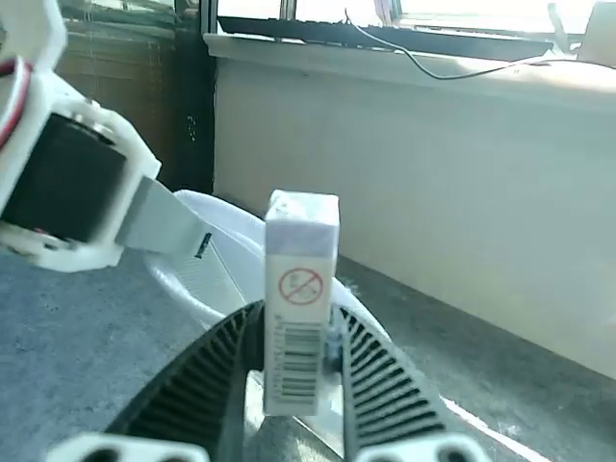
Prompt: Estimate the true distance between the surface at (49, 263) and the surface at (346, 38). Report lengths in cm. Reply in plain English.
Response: Straight-line distance, the surface at (49, 263) to the surface at (346, 38): 44.6cm.

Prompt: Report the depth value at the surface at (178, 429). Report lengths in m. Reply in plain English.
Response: The z-distance from the camera to the surface at (178, 429) is 0.080m.

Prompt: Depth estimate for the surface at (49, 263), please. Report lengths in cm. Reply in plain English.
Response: The z-distance from the camera to the surface at (49, 263) is 13.1cm.

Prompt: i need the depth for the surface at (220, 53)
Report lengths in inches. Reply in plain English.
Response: The surface at (220, 53) is at a depth of 26.2in.

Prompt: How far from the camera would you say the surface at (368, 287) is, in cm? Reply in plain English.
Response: The surface at (368, 287) appears at a camera distance of 54.3cm.

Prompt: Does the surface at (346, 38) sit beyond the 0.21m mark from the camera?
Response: yes

